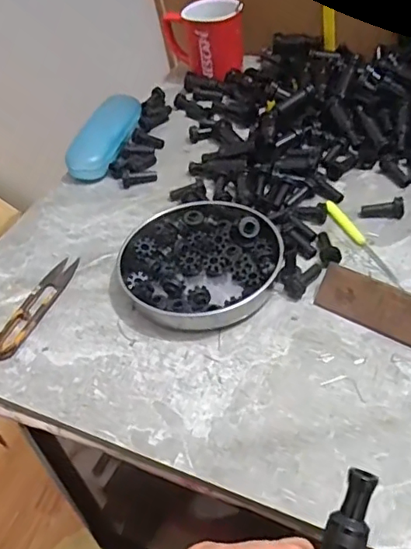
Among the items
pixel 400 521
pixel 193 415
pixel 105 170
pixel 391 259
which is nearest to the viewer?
pixel 400 521

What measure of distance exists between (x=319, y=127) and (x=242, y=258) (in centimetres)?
22.7

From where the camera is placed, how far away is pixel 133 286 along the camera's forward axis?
0.468 m

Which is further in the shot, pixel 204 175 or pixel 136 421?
pixel 204 175

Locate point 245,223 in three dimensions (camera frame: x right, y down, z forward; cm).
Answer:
(3.5, -4.5, 48.9)

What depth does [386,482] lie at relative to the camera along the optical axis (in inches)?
13.36

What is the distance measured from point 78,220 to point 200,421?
0.275 meters

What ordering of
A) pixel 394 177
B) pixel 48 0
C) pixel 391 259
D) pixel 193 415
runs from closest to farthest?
pixel 193 415, pixel 391 259, pixel 394 177, pixel 48 0

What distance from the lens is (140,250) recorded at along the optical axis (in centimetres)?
48.9

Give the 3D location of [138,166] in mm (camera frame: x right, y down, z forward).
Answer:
(-75, -122, 616)

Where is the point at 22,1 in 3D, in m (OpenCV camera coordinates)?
(-0.554, -0.829, 1.671)

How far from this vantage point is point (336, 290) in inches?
17.19

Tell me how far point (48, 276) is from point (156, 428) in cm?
19.8

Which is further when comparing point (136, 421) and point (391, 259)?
point (391, 259)

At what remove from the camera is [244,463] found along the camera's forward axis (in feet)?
1.174

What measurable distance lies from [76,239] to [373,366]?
308 mm

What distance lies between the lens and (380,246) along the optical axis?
0.491 m

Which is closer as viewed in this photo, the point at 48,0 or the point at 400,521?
the point at 400,521

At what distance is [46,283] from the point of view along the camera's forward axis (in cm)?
49.8

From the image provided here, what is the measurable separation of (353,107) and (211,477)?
0.435m

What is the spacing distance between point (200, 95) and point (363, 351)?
45.6cm

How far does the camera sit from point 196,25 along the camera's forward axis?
28.05 inches

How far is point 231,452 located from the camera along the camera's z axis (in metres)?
0.364
